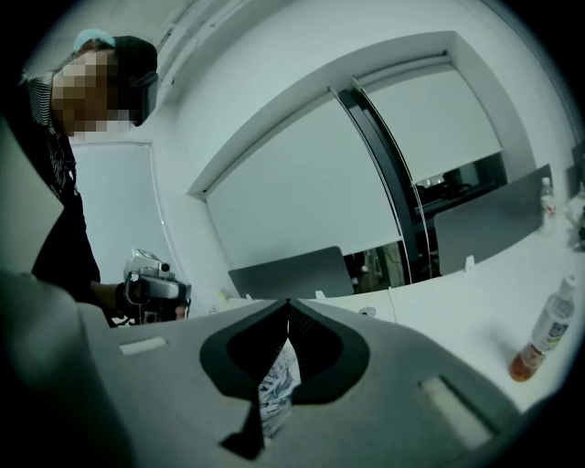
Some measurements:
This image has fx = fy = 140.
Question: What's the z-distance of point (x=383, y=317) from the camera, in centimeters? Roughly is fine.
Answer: Roughly 33 centimeters from the viewpoint.

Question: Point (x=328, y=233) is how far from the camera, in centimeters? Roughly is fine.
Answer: Roughly 66 centimeters.

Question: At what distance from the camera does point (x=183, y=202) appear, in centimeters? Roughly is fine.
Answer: Estimated at 101 centimeters.

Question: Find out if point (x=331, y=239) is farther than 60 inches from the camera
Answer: no

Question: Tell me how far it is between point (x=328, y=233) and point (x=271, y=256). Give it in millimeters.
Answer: Looks like 397 millimeters.

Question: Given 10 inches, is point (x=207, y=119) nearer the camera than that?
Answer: no

